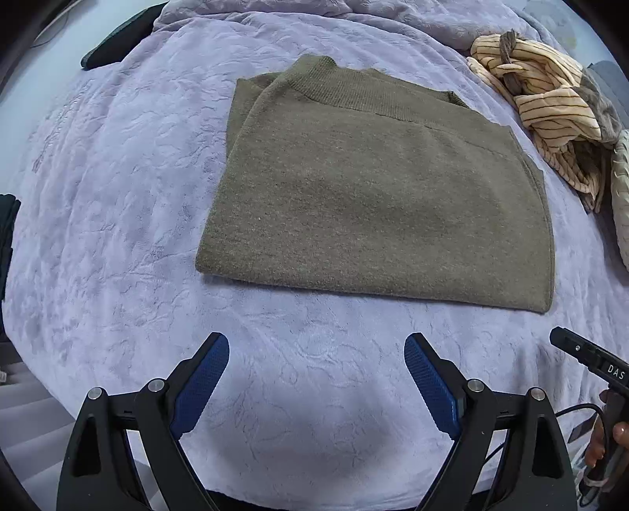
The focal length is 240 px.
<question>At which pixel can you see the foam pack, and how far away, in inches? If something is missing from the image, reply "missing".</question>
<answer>missing</answer>
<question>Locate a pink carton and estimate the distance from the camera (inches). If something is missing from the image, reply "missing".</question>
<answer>missing</answer>
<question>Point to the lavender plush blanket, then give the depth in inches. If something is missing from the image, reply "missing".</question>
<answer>(117,216), 6.8in</answer>
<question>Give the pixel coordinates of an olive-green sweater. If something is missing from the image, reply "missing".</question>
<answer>(373,196)</answer>
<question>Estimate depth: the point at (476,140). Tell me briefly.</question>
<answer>8.8in.</answer>
